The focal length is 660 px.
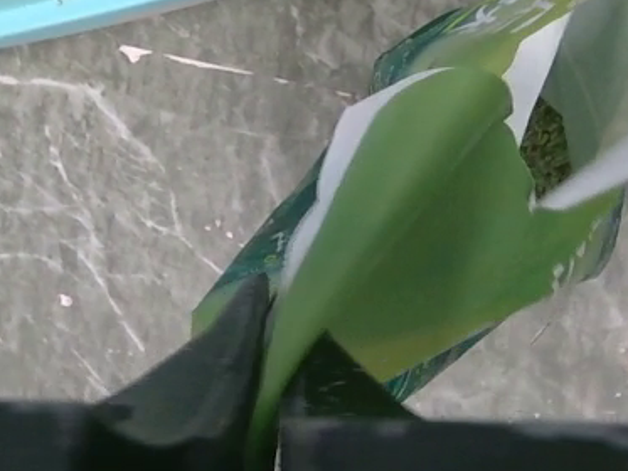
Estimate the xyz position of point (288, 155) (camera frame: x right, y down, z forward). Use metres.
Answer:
(-0.015, -0.049, 0.402)

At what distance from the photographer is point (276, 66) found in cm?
39.9

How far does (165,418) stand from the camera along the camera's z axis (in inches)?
2.98

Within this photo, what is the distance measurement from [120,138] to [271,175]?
11.1 cm

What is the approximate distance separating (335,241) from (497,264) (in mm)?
55

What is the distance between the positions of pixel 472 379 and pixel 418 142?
12.14 inches

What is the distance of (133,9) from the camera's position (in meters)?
0.324

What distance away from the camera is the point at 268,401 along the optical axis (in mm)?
85

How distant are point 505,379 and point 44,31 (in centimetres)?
31.6

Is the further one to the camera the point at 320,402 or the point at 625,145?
the point at 625,145

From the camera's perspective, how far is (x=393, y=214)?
9.9 centimetres

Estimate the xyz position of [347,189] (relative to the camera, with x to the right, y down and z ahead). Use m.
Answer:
(0.005, -0.007, 0.099)

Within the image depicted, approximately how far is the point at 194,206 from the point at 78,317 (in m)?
0.121

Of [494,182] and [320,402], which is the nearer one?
[320,402]

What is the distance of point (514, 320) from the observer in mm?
372

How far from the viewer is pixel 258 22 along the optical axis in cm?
40.0

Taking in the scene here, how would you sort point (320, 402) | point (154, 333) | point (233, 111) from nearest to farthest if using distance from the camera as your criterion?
1. point (320, 402)
2. point (233, 111)
3. point (154, 333)

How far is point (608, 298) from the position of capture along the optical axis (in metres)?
0.356

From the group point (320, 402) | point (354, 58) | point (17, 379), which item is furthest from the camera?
point (17, 379)

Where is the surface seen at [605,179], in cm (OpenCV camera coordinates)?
(6.5, -1.3, 14.6)

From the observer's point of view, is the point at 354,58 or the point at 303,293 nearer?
the point at 303,293

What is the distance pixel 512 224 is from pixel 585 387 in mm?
266

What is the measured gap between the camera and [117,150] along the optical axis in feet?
1.435
